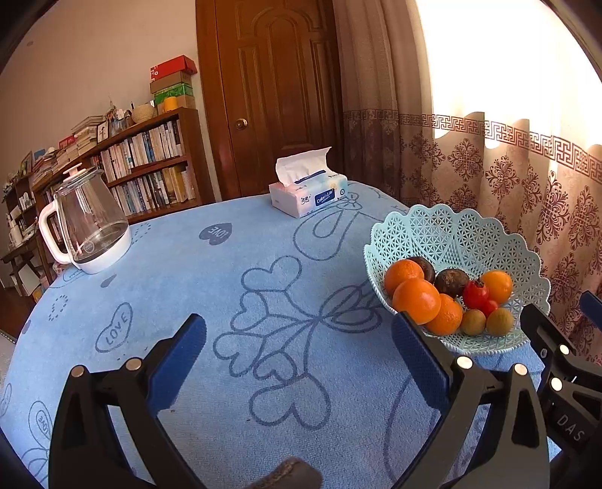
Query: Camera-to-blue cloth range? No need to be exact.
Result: 36 centimetres
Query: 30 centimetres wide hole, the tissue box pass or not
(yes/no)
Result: yes
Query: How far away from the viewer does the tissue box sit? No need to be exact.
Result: 39 centimetres
